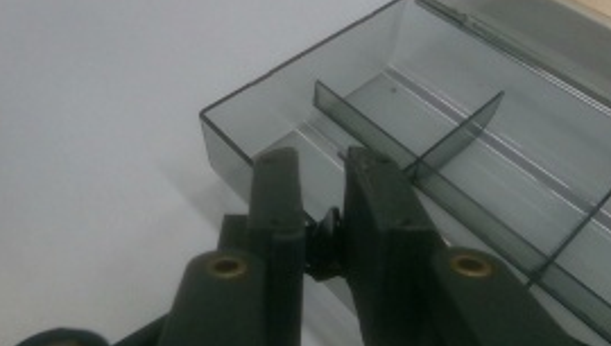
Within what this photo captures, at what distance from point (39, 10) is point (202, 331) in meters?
0.295

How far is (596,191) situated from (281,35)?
17.6 cm

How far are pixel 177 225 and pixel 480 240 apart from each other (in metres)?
0.124

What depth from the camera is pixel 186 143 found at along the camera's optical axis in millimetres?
231

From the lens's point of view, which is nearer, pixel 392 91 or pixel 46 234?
pixel 46 234

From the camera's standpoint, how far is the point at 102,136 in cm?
23.1

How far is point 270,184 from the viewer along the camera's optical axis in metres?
0.088

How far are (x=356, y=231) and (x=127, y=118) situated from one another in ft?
0.600

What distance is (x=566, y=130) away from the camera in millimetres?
241

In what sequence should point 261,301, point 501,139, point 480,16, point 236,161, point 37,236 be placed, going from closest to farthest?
1. point 261,301
2. point 236,161
3. point 37,236
4. point 501,139
5. point 480,16

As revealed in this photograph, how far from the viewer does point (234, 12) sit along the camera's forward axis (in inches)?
11.42

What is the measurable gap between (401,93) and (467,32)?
0.043m

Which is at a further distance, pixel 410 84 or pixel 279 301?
pixel 410 84

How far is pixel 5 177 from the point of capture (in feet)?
0.706

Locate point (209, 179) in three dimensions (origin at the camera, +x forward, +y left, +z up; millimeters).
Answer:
(220, 44, -3)

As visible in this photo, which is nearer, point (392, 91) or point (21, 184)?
point (21, 184)

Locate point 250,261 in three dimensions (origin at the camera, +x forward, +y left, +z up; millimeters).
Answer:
(71, 8, -13)

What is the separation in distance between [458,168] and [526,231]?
38mm

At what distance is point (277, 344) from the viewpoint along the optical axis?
7.7 cm

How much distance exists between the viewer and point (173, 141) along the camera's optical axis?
0.232 m

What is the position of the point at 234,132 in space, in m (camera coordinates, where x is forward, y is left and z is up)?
(0.203, 0.030, 0.017)

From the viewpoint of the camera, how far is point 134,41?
27.1 centimetres

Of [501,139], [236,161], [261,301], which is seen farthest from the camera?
[501,139]
